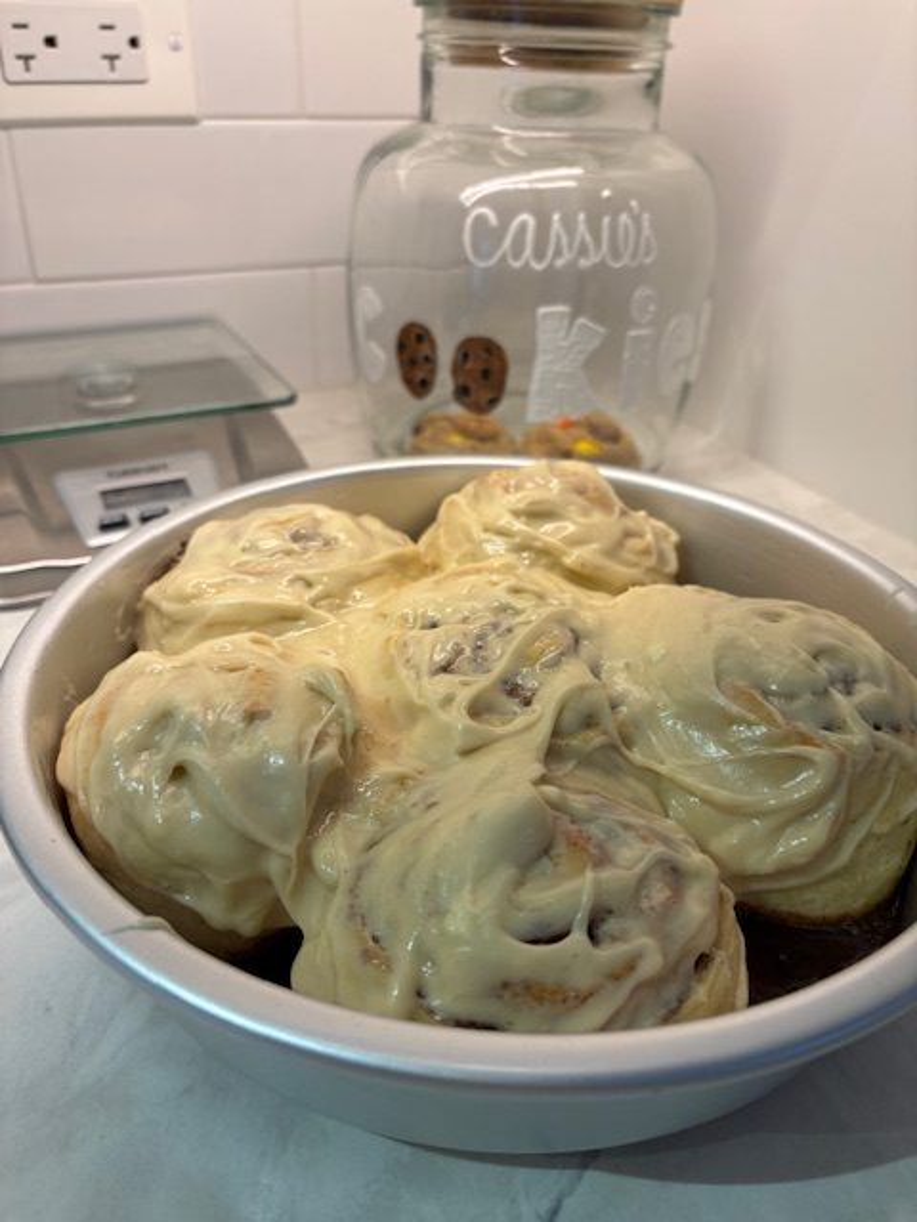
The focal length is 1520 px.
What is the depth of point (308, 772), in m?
0.504
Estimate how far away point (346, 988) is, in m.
0.483
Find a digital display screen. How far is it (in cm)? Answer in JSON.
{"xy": [144, 493], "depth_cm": 73.5}
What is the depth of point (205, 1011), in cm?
44.8
